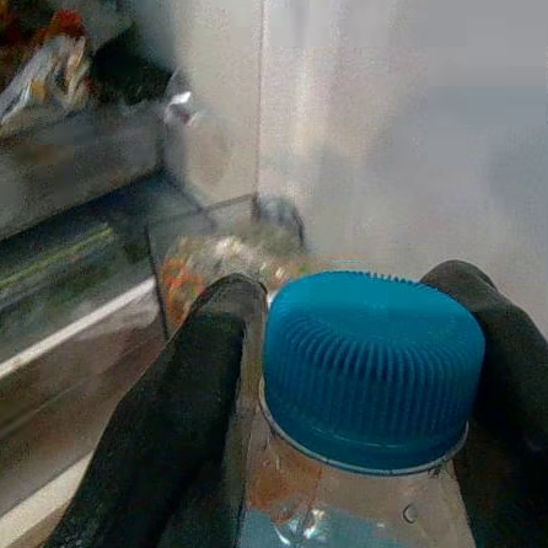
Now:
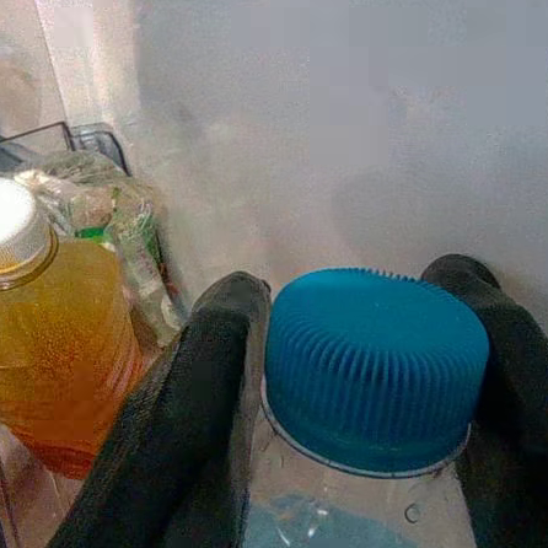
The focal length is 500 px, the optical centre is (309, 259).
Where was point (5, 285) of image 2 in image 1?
hidden
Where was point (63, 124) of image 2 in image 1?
[253, 195]
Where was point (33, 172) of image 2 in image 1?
[231, 239]
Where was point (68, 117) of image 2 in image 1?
[258, 189]
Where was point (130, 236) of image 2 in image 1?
hidden
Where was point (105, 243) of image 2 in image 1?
hidden
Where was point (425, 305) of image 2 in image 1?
on the gripper
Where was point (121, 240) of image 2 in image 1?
hidden
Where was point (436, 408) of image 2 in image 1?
on the gripper
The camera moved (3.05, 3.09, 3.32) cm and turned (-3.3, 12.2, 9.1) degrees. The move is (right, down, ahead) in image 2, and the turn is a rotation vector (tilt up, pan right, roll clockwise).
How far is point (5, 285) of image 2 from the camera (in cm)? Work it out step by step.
In image 1: hidden, so can't triangulate
Depth by eye ≈ 15.4 cm
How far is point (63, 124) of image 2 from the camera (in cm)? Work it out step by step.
In image 1: (253, 195)
Lens distortion: small
Without the rotation = (253, 195) rotated by (3.3, -12.2, -9.1) degrees = (128, 181)
Disparity in x = 128 - 63 = 65 px
Pixels from centre = 128 - 309 = -181 px
Depth = (focal length · move right - pixels from centre · move ahead) / disparity = (500 · 3.05 - (-181) · 3.32) / 65 = (1525 - (-600.92)) / 65 = 2125.92 / 65 = 32.7 cm
